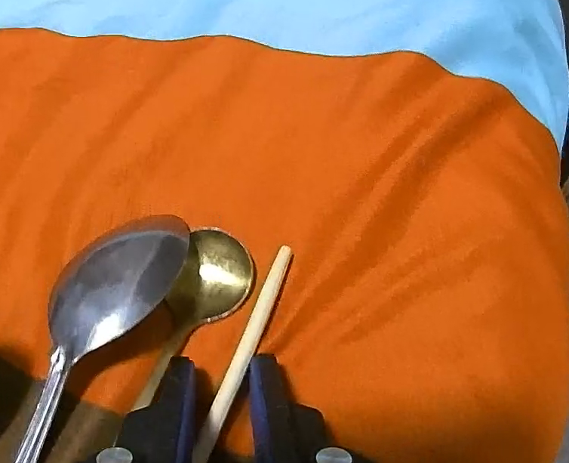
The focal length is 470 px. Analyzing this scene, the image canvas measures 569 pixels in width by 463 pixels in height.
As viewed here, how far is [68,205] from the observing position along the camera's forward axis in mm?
148

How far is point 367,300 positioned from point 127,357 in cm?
6.9

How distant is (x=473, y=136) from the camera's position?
16.5 centimetres

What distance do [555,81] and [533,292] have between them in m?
0.132

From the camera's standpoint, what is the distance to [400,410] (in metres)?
0.113

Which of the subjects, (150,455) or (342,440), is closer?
(150,455)

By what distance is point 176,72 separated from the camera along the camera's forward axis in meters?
0.186

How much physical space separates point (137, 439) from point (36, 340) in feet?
0.194

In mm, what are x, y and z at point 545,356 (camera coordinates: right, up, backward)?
(82, -37, -124)

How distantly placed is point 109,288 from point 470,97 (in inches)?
5.98

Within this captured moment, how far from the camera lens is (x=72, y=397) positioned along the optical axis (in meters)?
0.110

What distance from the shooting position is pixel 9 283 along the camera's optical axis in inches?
5.15

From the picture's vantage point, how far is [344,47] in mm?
186

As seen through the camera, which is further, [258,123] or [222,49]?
[222,49]

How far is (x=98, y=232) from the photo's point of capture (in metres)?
0.143

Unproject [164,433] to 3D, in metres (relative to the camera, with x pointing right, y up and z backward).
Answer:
(-0.023, -0.041, -0.085)

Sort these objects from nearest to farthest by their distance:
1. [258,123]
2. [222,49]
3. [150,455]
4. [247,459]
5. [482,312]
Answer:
1. [150,455]
2. [247,459]
3. [482,312]
4. [258,123]
5. [222,49]

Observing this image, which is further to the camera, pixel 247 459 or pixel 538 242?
pixel 538 242

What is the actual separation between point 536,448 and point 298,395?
0.244ft

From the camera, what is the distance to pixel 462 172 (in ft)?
0.508

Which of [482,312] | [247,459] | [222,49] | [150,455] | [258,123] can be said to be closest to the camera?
[150,455]

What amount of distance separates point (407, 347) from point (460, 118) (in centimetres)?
9.3

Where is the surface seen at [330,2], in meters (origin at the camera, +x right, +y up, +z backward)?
(0.025, 0.108, -0.202)
